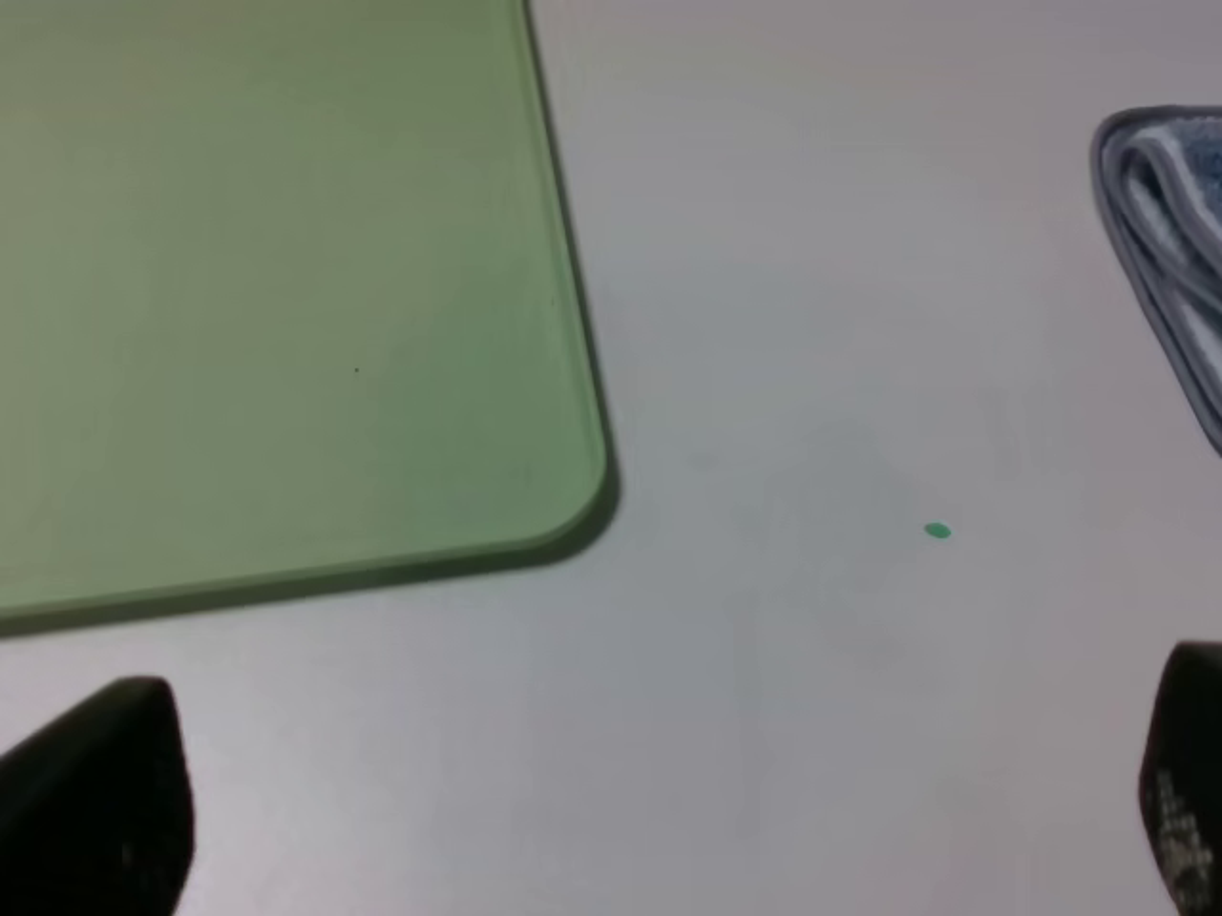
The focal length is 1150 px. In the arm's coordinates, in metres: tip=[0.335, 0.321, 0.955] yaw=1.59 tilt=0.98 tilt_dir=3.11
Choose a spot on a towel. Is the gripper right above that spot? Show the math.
Towel: at (1156, 153)
Where the gripper would land: below the image
Gap right in the image ≈ 0.223 m
Gap up in the image ≈ 0.308 m
Image right, in the arm's axes = (cos(yaw), sin(yaw)) = (cos(1.59), sin(1.59)) = (-0.019, 1.000)
Image up, in the arm's axes = (-sin(yaw), cos(yaw)) = (-1.000, -0.019)
Move = gap right * image right + gap up * image up = 0.223 * (-0.019, 1.000) + 0.308 * (-1.000, -0.019) = (-0.312, 0.217) m
New position = tip + move = (0.335, 0.321) + (-0.312, 0.217) = (0.023, 0.538) m
Distance to move = sqrt((-0.312)^2 + 0.217^2) = 0.380 m
Lined up (within 0.02 m)? 0.380 >= 0.02, so no
